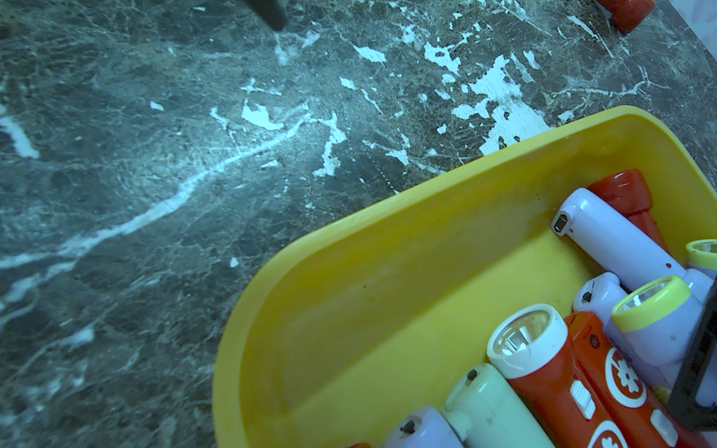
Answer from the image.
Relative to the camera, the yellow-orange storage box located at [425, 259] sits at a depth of two hundred thirty-seven millimetres.
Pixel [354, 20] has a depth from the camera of two hundred sixty-one millimetres.
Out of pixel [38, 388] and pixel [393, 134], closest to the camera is pixel [38, 388].
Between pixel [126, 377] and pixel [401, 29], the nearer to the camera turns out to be pixel [126, 377].
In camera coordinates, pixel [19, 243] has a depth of one hundred ninety-one millimetres.
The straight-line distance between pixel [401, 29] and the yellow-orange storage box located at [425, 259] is one hundred sixty-seven millimetres.
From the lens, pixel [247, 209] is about two hundred twenty-four millimetres away.
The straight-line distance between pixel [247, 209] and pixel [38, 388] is one hundred eleven millimetres.
